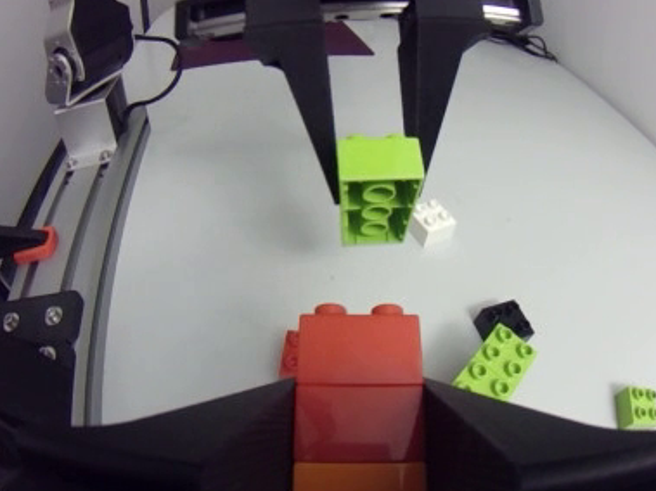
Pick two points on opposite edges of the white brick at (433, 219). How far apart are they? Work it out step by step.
True size ≈ 3.9 cm
Endpoints: (414, 239), (446, 207)
Size in pixels = √((446 - 414)² + (239 - 207)²) = 45 px
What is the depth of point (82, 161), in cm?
28.9
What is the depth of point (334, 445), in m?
0.090
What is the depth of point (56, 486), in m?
0.034
